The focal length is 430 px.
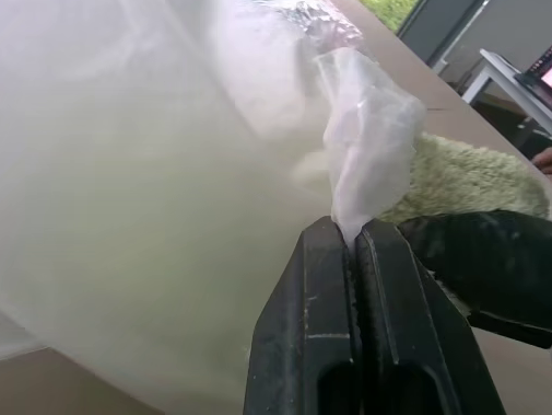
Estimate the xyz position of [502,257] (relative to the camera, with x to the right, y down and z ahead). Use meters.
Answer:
(0.059, 0.013, 0.108)

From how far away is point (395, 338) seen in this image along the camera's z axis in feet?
0.20

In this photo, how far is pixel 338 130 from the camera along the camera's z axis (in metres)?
0.10

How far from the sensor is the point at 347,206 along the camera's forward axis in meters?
0.09

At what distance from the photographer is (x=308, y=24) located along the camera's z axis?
36.8 centimetres

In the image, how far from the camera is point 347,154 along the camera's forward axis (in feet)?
0.32

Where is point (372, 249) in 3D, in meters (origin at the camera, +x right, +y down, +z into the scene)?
(0.017, 0.007, 0.075)

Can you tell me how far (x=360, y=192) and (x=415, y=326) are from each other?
35 millimetres

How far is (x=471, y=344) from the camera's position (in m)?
0.06

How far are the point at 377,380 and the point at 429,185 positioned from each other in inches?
2.74

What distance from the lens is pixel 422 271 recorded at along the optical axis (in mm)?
70

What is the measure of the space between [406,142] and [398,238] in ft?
0.11

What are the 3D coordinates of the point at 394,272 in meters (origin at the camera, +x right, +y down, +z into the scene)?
(0.019, 0.011, 0.069)

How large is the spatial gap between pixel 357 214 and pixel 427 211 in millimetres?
37

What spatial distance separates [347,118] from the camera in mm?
102

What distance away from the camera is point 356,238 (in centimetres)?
8.3
